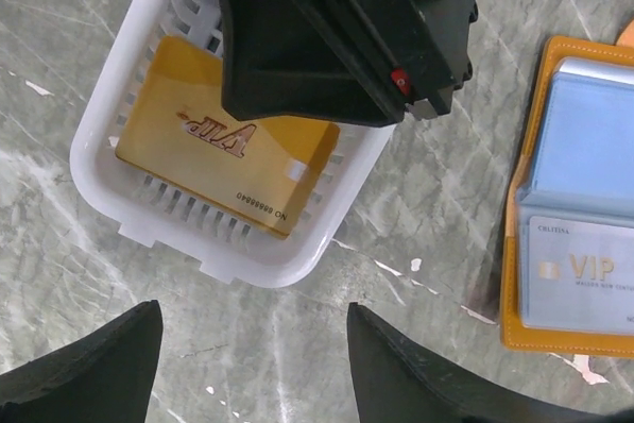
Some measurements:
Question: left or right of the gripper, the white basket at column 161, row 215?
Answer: left

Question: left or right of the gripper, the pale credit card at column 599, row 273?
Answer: right

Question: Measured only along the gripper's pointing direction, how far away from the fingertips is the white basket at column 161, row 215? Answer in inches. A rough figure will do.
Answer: around 2 inches

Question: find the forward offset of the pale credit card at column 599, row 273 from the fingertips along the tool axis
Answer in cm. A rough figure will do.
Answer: around 6 centimeters

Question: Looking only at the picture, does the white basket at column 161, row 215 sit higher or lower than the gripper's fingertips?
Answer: higher

